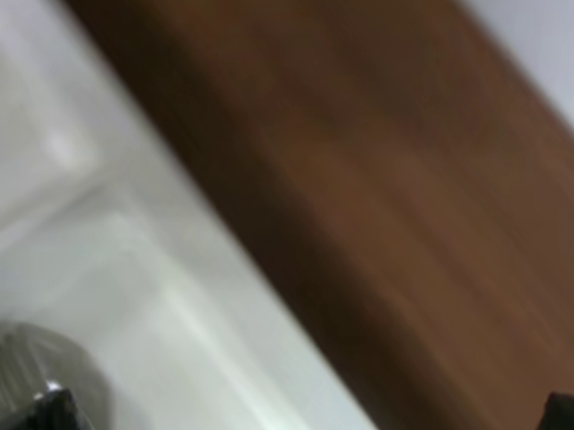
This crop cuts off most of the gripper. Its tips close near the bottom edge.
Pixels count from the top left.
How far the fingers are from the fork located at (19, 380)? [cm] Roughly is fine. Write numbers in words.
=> fifteen centimetres
